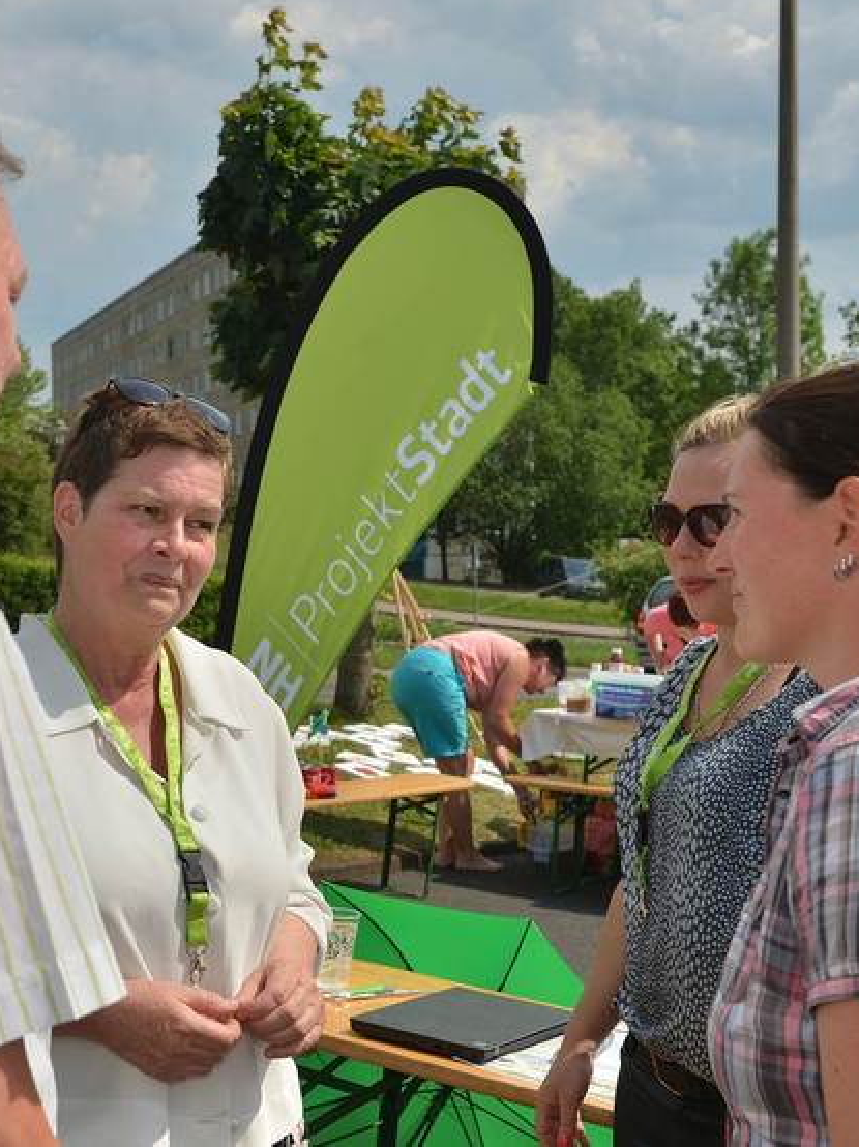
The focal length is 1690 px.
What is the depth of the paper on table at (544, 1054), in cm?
331.6
